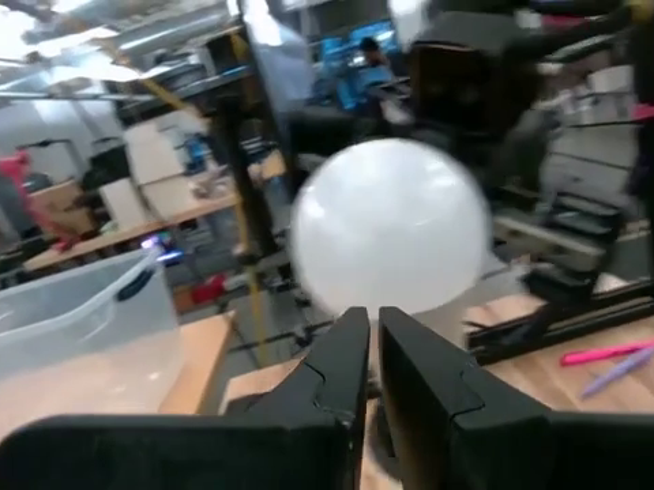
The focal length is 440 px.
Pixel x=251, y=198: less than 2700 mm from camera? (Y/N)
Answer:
Y
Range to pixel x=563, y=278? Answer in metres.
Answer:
0.217 m
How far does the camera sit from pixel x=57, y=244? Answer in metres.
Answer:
2.440 m
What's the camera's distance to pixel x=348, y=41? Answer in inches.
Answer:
186.3 in
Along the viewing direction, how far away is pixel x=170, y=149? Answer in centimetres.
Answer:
243.6 cm
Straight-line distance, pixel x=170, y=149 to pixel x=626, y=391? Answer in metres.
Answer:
2.362 m
